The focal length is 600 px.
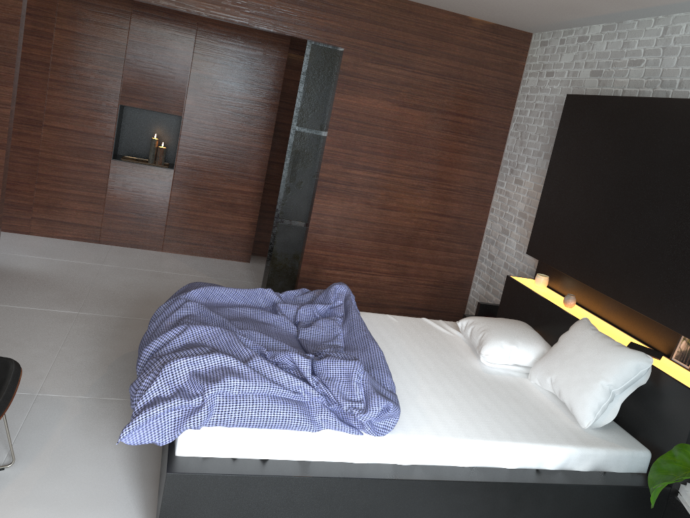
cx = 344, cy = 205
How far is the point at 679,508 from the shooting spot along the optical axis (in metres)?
2.55

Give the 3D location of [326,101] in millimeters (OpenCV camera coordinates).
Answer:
(-144, -808, 4616)

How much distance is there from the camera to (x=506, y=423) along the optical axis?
2.66m

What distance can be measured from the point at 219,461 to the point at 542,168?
3.20 metres

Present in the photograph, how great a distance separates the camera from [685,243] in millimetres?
2863

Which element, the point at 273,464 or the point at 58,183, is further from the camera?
the point at 58,183

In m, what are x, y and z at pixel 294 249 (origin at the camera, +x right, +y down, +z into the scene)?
(-0.41, 0.35, 4.79)

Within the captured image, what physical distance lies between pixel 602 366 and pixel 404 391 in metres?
0.95

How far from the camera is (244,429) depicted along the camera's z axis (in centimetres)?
219

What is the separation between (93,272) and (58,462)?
248 cm

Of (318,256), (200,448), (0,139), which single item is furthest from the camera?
(318,256)

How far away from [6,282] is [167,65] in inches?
90.0

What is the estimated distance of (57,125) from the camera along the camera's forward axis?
17.2ft

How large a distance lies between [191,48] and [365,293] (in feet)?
8.80

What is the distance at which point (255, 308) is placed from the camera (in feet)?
10.3

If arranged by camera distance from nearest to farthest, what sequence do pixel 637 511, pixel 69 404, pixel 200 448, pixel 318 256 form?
pixel 200 448 < pixel 637 511 < pixel 69 404 < pixel 318 256

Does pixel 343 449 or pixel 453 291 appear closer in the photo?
pixel 343 449

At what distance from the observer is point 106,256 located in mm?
5202

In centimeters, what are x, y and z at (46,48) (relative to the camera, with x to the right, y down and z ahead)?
(-256, -134, 509)

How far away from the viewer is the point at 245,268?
224 inches

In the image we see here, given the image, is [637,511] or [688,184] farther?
[688,184]

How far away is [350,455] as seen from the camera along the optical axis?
2294mm

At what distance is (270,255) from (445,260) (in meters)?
1.47
